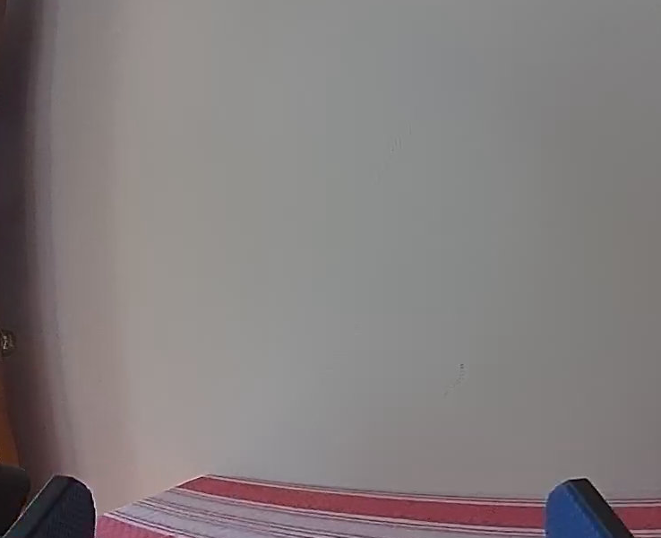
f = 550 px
<question>Estimate the camera's range to the surface at (550, 453). Give it in centimeters.</question>
<answer>The depth of the surface at (550, 453) is 47.7cm.</answer>
<question>Compute the depth of the surface at (378, 208) in camera coordinates. Give it in centimeters.</question>
<answer>The surface at (378, 208) has a depth from the camera of 56.9cm.</answer>
<question>camera to the surface at (192, 516) distance pls
Give it in centimeters.</question>
<answer>The camera sees the surface at (192, 516) at a depth of 52.3cm.</answer>
